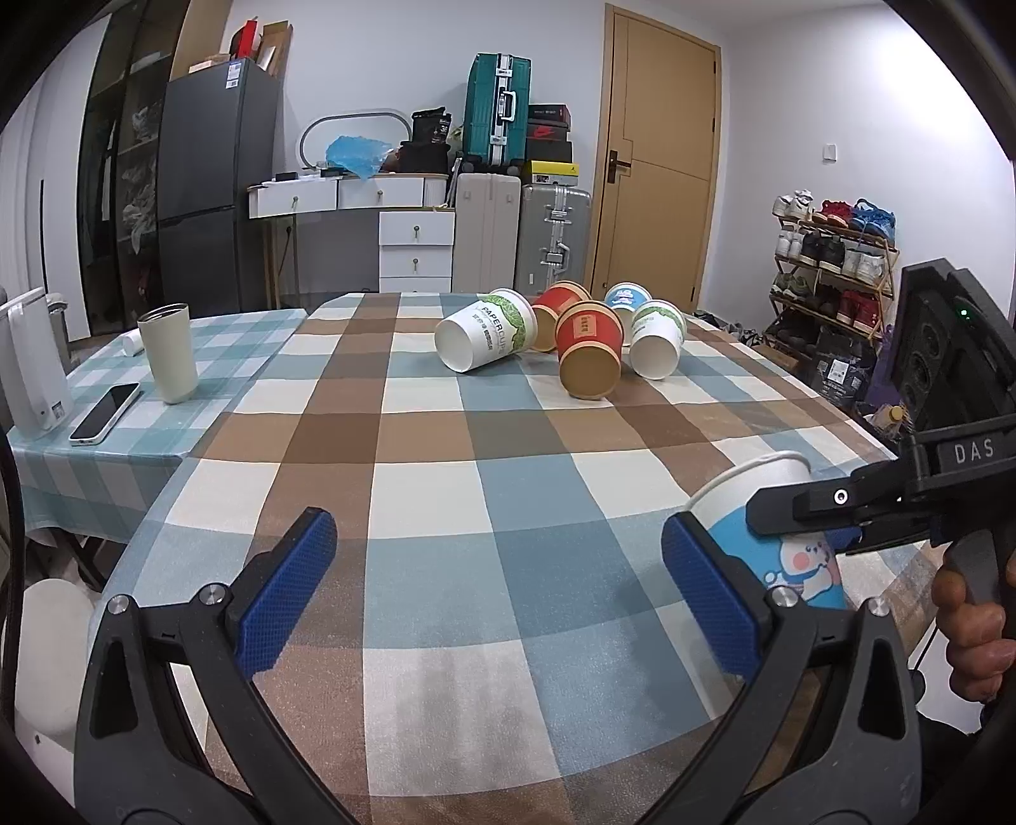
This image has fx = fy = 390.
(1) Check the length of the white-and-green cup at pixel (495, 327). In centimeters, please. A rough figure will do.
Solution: Approximately 12cm.
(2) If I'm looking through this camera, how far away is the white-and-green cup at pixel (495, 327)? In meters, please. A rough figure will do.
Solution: 0.41m, roughly.
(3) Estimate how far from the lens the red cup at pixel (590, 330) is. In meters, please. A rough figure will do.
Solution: Maybe 0.38m.
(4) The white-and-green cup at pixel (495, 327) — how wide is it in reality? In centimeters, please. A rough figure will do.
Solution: 7cm wide.
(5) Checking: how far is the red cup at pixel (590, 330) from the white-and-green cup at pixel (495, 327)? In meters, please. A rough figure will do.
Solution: They're about 0.10m apart.
